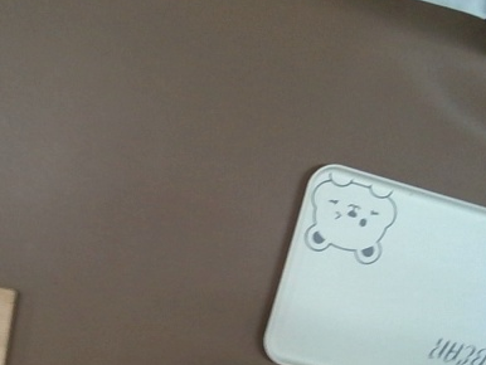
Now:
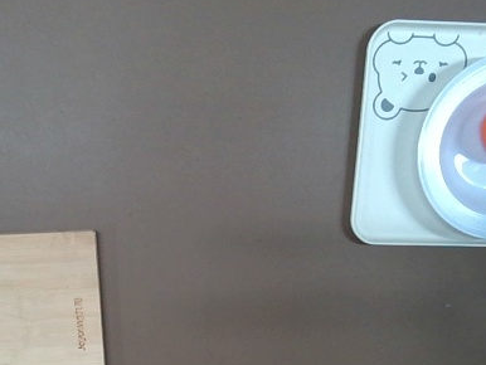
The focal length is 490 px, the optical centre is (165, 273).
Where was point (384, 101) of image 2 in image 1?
[316, 233]
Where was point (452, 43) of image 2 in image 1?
[385, 197]
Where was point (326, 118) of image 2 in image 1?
[260, 237]
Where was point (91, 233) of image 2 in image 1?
[11, 292]
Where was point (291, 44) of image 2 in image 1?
[240, 162]
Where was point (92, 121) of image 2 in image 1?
[38, 187]
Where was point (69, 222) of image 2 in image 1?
out of view
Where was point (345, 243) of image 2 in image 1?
[254, 355]
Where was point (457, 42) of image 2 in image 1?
[390, 197]
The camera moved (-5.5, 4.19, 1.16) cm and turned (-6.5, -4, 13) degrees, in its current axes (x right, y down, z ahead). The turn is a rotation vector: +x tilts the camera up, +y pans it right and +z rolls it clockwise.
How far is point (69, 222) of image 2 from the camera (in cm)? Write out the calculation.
Match in image 1: out of view, so can't triangulate
Estimated depth ≈ 60.6 cm
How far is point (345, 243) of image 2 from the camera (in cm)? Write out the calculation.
Match in image 1: (254, 355)
Lens distortion: small
Without the rotation = (254, 355) rotated by (6.5, 4, -13) degrees = (299, 274)
Disparity in x = 299 - 345 = -46 px
Pixels from centre = 299 - 165 = 134 px
Depth = (focal length · move right - pixels from centre · move ahead) / disparity = (490 · (-5.5) - 134 · 1.16) / (-46) = (-2695 - 155.44) / (-46) = -2850.44 / (-46) = 62.0 cm
